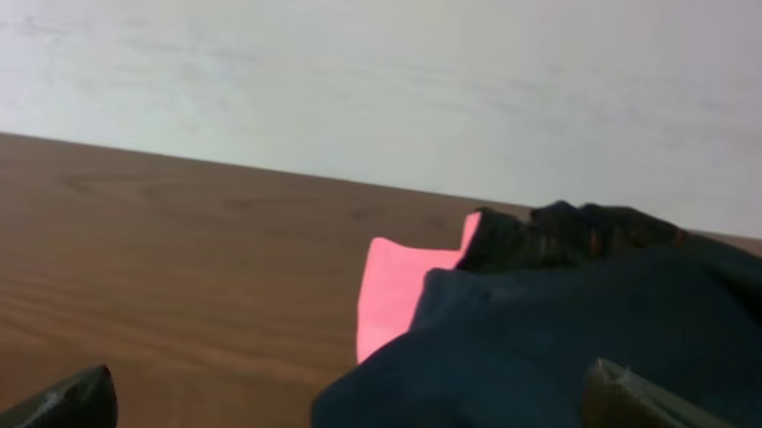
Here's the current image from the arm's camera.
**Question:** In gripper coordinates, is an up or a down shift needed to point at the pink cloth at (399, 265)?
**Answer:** down

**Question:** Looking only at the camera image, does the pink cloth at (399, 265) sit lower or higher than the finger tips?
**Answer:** higher

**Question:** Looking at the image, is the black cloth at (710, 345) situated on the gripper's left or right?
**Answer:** right

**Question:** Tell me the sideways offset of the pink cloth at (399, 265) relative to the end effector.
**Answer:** right 50 mm

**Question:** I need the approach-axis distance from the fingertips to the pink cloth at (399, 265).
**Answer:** about 328 mm

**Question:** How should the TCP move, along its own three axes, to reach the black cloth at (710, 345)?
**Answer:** right 228 mm, down 117 mm, forward 167 mm

